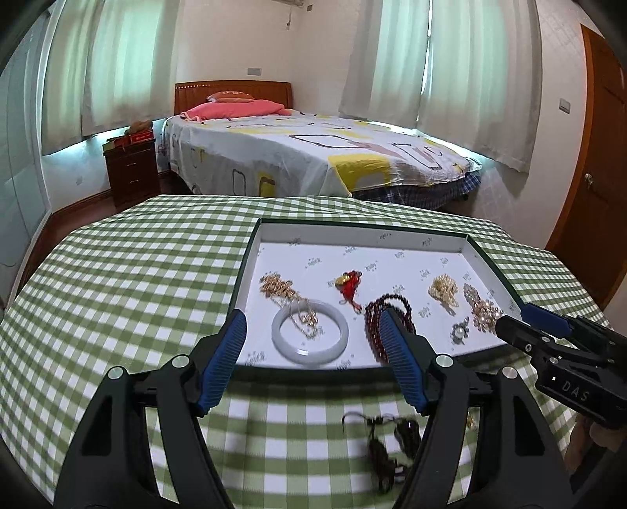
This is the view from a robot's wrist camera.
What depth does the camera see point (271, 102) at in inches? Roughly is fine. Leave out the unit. 76
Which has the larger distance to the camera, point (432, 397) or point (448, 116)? point (448, 116)
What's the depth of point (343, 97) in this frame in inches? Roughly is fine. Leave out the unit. 75
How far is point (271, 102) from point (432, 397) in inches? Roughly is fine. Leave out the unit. 95
